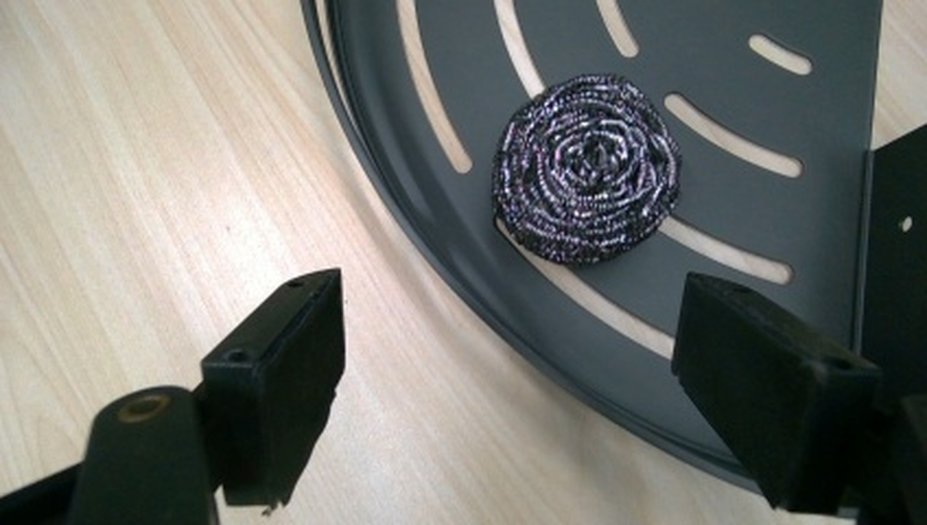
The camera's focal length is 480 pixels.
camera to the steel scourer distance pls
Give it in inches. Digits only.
5.6
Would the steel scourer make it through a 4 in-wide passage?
Yes
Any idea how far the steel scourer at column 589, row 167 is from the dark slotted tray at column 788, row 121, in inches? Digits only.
3.8
